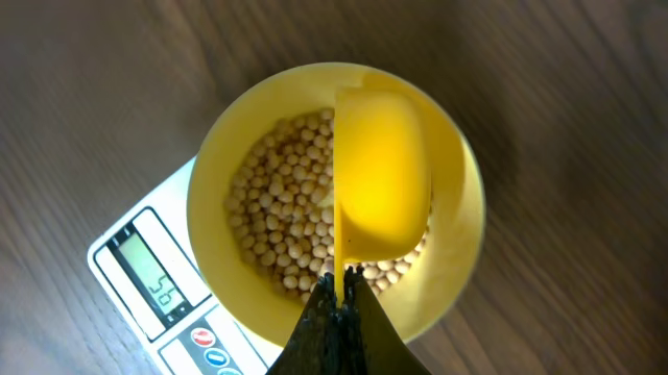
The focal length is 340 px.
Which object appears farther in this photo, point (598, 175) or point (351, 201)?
point (598, 175)

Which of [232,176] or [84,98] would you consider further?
[84,98]

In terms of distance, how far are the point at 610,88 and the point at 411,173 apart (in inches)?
7.63

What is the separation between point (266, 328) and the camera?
14.3 cm

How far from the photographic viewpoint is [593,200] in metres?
0.208

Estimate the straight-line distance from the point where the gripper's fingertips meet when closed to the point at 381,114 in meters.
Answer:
0.059

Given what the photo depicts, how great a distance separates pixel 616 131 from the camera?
0.209 meters

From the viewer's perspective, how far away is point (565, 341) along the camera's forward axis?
0.674ft

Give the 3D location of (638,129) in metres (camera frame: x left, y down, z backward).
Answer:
(-0.191, -0.035, -0.208)

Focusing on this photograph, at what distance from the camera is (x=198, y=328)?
202mm

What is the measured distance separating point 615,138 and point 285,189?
206 millimetres

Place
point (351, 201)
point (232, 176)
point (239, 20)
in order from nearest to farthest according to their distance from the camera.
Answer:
point (351, 201) < point (232, 176) < point (239, 20)

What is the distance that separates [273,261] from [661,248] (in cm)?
23.2

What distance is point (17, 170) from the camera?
0.774 ft

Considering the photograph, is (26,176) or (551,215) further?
(26,176)

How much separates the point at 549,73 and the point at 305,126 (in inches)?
6.39

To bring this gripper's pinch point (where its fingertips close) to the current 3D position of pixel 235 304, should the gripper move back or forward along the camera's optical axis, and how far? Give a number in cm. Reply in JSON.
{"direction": "forward", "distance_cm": 5.2}

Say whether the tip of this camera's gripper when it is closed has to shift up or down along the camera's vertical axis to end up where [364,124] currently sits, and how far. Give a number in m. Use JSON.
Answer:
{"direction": "up", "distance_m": 0.053}

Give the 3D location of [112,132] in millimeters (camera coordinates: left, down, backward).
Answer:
(151, -37, -232)

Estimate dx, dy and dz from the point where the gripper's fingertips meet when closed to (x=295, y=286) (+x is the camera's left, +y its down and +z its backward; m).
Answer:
(0.017, 0.015, -0.072)

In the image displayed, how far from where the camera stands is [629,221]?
0.206m

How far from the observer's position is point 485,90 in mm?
216

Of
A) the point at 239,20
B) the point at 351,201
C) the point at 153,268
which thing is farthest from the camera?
the point at 239,20

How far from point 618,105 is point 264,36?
0.231 metres

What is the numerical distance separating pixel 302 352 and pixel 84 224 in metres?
0.236

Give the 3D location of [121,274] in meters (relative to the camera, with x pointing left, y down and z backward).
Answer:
(0.130, 0.055, -0.209)

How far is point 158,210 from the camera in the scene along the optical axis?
0.204m
